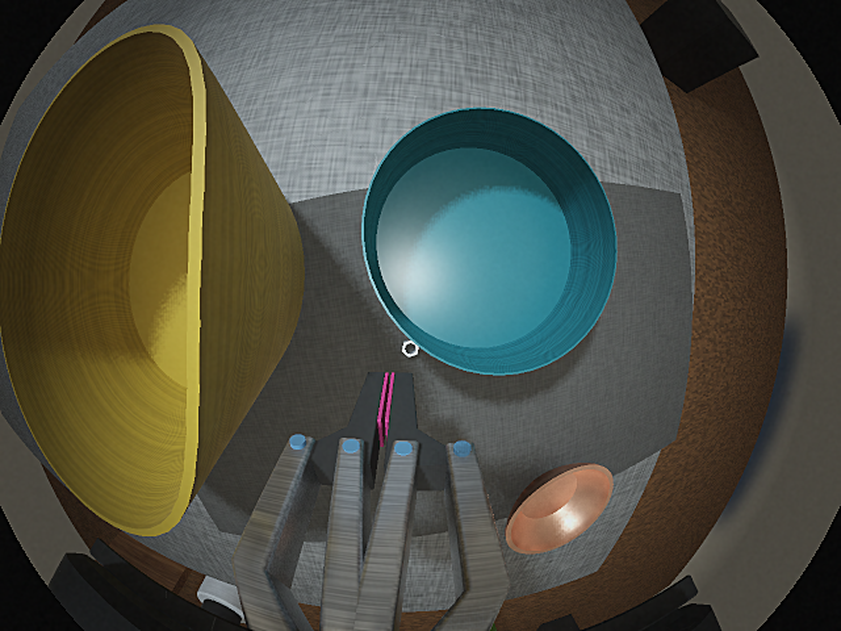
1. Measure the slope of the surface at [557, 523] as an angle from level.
Approx. 50°
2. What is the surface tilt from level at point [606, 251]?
Approx. 88°
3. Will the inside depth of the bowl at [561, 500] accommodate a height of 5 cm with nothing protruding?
No
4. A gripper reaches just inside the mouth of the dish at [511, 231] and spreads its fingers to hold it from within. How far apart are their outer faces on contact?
Approx. 14 cm
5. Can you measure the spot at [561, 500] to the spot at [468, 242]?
Approx. 24 cm
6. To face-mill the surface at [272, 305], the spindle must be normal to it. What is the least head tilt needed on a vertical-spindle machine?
Approx. 82°
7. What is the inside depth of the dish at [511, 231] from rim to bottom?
Approx. 4 cm
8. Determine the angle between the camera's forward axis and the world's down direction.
Approx. 8°
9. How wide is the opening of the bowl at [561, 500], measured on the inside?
Approx. 9 cm
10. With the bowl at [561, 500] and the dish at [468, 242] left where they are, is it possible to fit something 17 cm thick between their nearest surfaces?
No
